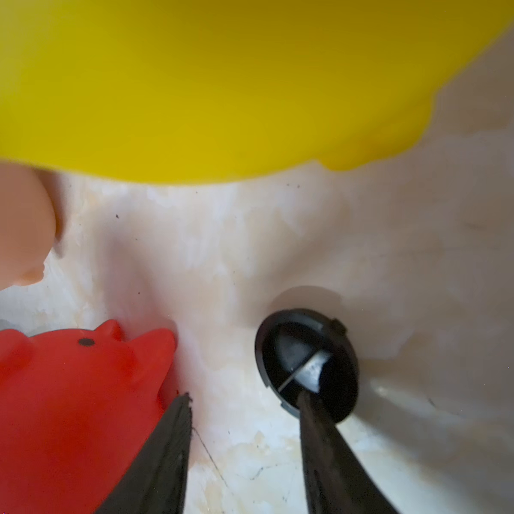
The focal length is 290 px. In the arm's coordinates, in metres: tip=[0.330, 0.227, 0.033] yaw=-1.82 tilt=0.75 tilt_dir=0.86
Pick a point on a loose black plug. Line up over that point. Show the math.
Loose black plug: at (305, 364)
Spot straight below the gripper: (273, 387)
Gap right in the picture ≈ 0.012 m
Gap up in the picture ≈ 0.012 m
Picture right, in the arm's axes = (cos(yaw), sin(yaw)) = (cos(-1.82), sin(-1.82)) = (-0.247, -0.969)
Picture up, in the arm's axes = (-sin(yaw), cos(yaw)) = (0.969, -0.247)
Move = gap right × picture right + gap up × picture up = 0.012 × (-0.247, -0.969) + 0.012 × (0.969, -0.247) = (0.009, -0.015) m
Goal = tip + move = (0.330, 0.227) + (0.009, -0.015) = (0.339, 0.212) m
Length of the move = √(0.009² + (-0.015)²) = 0.017 m
Lined up already (within 0.02 m)? 0.017 < 0.02, so yes
